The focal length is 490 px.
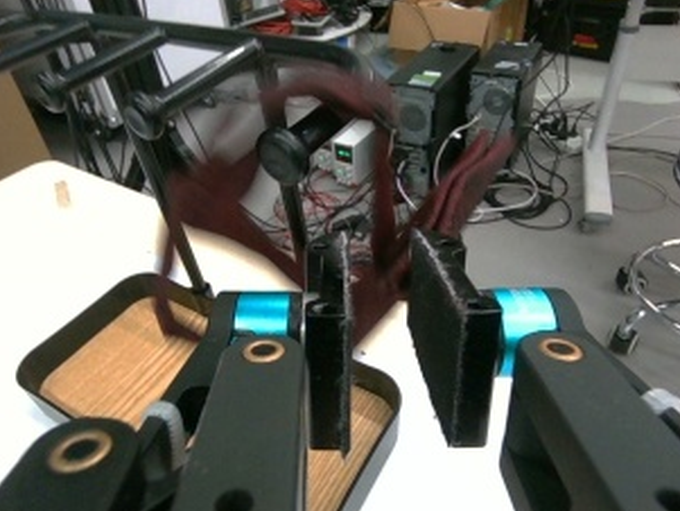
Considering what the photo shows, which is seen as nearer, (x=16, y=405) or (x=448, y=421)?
(x=448, y=421)

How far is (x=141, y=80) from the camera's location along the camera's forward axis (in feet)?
3.842

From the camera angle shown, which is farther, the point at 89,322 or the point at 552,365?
the point at 89,322

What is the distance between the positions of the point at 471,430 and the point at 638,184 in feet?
5.700

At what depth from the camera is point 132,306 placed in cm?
32.1

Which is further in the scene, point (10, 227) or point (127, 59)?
point (10, 227)

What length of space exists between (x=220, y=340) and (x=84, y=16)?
183 mm

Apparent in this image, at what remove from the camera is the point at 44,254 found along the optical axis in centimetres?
39.5

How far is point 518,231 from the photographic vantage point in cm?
139.9

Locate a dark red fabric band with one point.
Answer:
(218, 204)

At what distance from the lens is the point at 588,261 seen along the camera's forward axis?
4.216ft

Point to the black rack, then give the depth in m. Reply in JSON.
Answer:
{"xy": [80, 35], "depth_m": 0.193}

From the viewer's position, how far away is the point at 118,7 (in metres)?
1.075

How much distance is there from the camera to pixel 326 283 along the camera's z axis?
8.8 centimetres

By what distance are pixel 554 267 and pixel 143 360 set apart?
1.191 meters

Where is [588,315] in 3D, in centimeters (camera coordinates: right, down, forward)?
(57.3, 13.8, 114.1)

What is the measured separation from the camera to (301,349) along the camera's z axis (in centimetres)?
6.6

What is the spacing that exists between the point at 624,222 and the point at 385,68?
148.0cm

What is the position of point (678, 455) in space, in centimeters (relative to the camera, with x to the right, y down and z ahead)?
(3.3, 2.0, 4.9)
